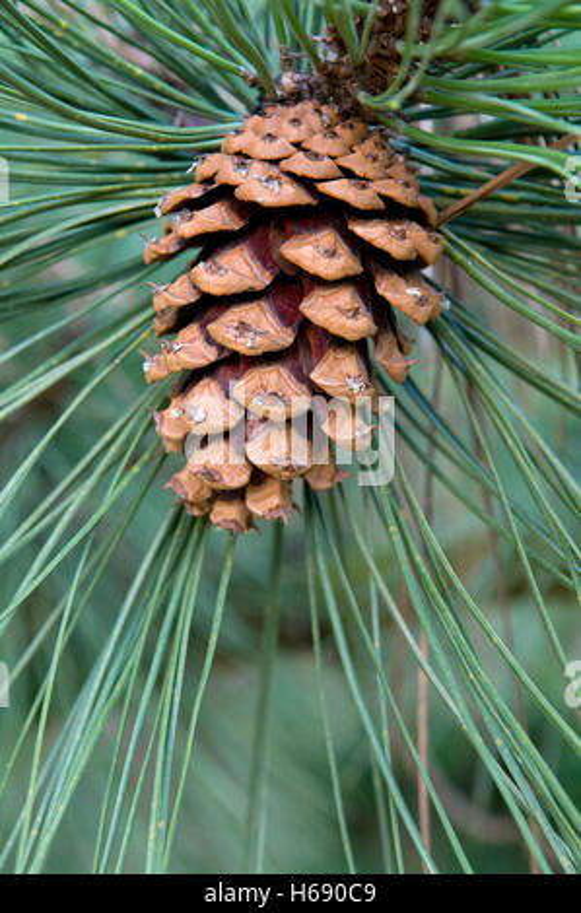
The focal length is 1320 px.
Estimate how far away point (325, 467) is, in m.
0.318
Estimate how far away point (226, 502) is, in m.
0.317
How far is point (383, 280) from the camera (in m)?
0.301
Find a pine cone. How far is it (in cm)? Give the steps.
Location: (284, 304)
Opposite edges: (222, 525), (339, 117)
Size in pixels = √((339 − 222)² + (525 − 117)²) = 424 px
Real size ≈ 9.7 cm
Distance from the camera = focal length × real size ÷ size in pixels = 1320 × 9.7 ÷ 424 = 30.2 cm
